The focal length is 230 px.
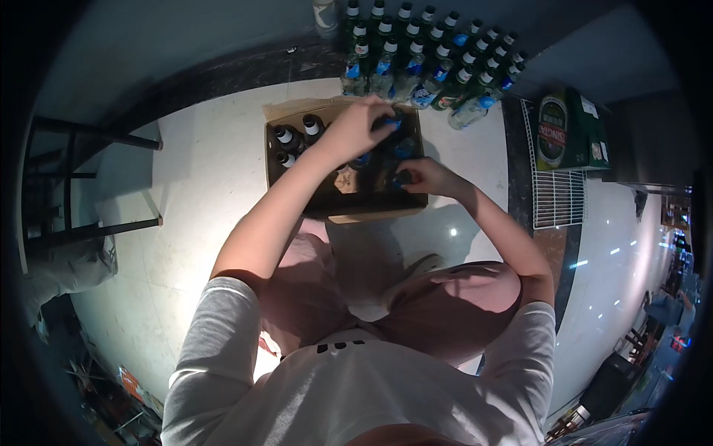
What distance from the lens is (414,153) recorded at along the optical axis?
467 millimetres

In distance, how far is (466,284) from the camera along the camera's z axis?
1.088ft

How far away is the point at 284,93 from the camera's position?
0.665 meters

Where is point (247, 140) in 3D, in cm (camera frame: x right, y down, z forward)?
(-39.1, -27.9, 67.9)

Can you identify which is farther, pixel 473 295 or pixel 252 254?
pixel 473 295

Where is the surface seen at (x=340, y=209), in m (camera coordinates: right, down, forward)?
(-0.073, -0.046, 0.806)

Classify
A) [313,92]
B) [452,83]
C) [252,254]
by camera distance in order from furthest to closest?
[313,92]
[452,83]
[252,254]

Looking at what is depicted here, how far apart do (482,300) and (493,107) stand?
0.761m

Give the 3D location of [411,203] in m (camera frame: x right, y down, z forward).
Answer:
(0.148, -0.055, 0.660)

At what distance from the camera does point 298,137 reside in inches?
21.69

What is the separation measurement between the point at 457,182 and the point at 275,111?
0.406m

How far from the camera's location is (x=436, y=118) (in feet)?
2.306

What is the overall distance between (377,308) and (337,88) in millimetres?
759

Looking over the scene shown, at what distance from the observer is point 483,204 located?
0.353m

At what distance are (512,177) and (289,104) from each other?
80.0 centimetres

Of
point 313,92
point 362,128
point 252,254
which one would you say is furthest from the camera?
point 313,92

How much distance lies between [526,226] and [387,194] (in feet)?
1.977

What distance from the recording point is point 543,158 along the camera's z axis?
0.631 meters

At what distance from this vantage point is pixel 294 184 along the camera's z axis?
0.899 ft

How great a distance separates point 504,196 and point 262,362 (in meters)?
0.897

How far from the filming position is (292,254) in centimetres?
35.4

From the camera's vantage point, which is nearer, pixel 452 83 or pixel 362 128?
pixel 362 128
